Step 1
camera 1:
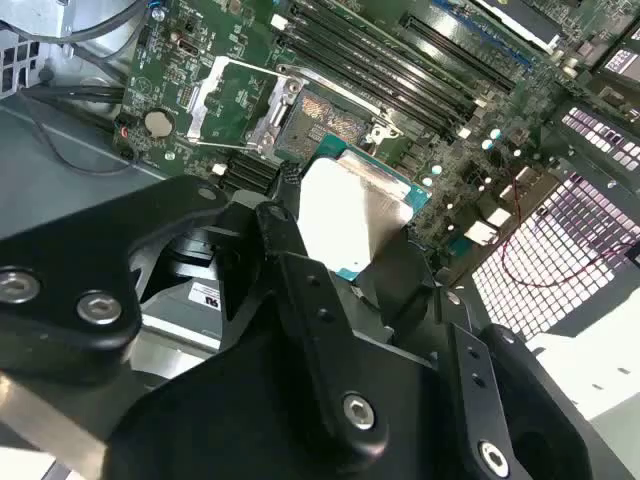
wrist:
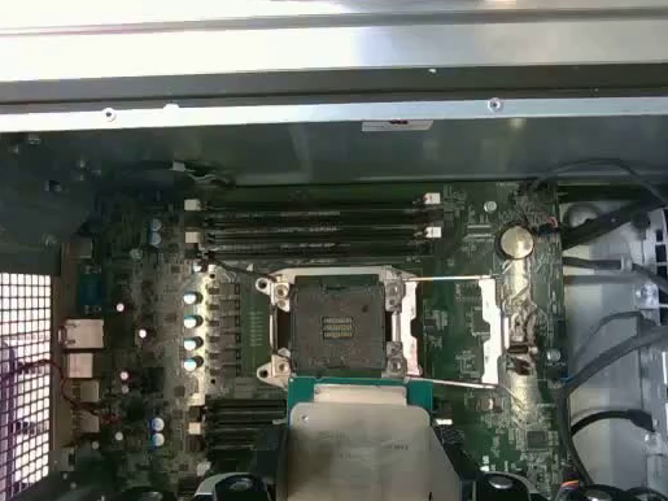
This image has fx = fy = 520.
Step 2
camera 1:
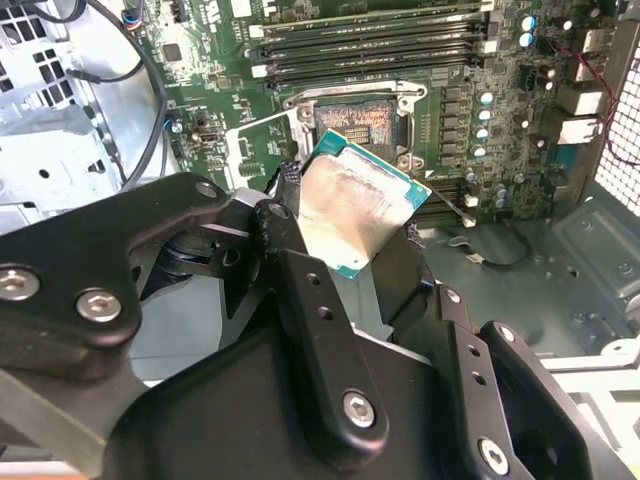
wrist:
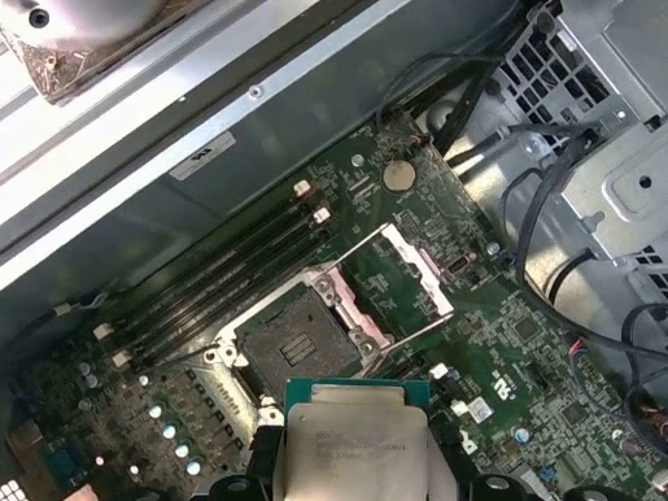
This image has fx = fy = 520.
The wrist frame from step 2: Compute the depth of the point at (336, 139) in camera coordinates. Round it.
32 centimeters
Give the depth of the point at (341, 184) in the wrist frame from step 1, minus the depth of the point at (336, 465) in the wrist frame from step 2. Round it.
17 centimeters
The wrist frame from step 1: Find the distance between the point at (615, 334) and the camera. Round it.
34 centimeters
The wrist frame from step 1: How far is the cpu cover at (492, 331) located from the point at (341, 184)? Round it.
13 centimeters
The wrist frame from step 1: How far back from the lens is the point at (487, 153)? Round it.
28 centimeters
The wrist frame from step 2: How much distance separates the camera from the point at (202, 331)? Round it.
32 centimeters
